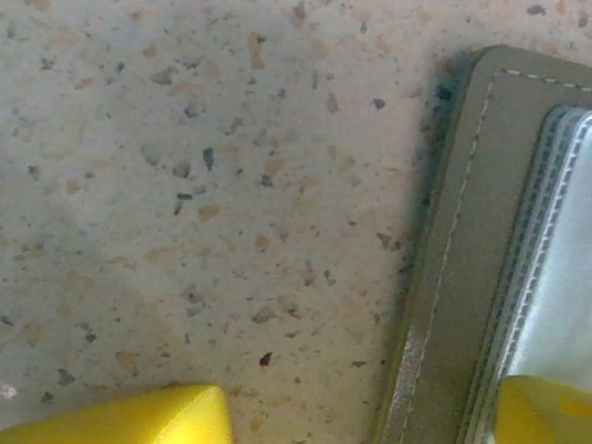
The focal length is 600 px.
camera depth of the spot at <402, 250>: 9.1 cm
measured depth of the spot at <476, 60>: 8.4 cm
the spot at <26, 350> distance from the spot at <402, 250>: 5.6 cm
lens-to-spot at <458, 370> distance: 9.2 cm
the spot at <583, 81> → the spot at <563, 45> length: 0.7 cm
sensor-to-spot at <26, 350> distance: 8.7 cm
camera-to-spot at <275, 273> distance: 9.0 cm
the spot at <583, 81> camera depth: 8.5 cm
